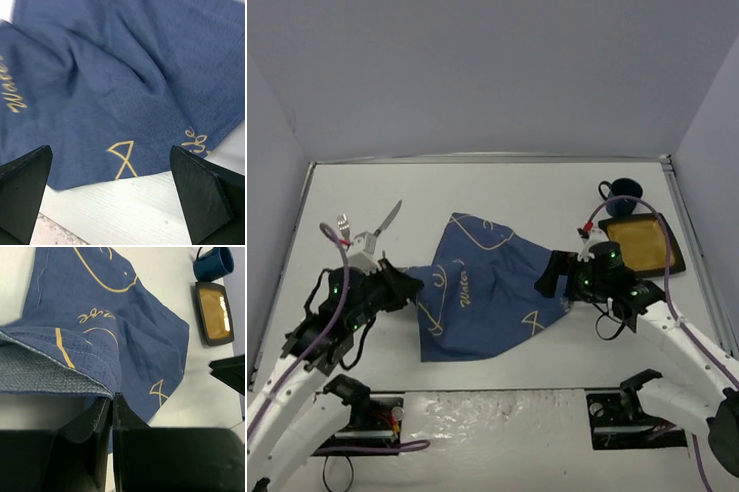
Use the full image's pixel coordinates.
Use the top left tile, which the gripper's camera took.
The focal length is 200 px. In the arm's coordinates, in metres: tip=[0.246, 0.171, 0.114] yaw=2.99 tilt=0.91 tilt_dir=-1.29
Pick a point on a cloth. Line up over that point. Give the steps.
Cloth: at (117, 86)
Where the gripper would land: (153, 133)
Gap right in the image: about -0.050 m
Gap up in the image: about 0.060 m
Image right, in the arm's axes = (cos(yaw), sin(yaw)) = (cos(2.99), sin(2.99)) = (-0.989, 0.151)
Image up, in the arm's axes = (-sin(yaw), cos(yaw)) = (-0.151, -0.989)
Move = gap right * image right + gap up * image up = -0.050 * (-0.989, 0.151) + 0.060 * (-0.151, -0.989) = (0.040, -0.067) m
Target = tip + move = (0.246, 0.171) + (0.040, -0.067) = (0.286, 0.104) m
Length of the move = sqrt(0.040^2 + (-0.067)^2) = 0.078 m
Lined up to begin with (within 0.02 m)? 0.078 >= 0.02, so no
